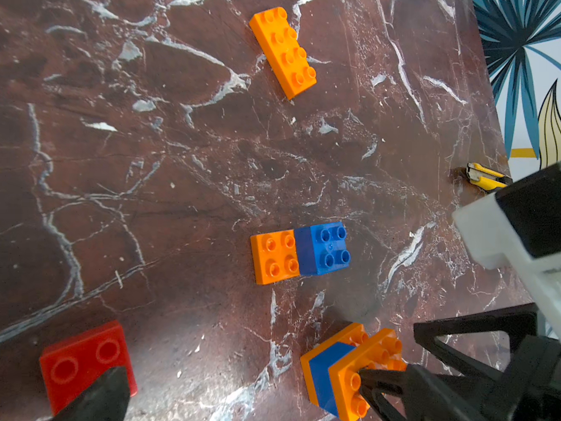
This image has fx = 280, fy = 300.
end effector approach distance the orange brick @ (275, 34)	0.197 metres
forward reach from the fingertips to the red square plastic brick @ (75, 361)	0.019 metres
tool-frame planar gripper move to the orange brick @ (275, 34)	right 0.009 metres / up 0.107 metres
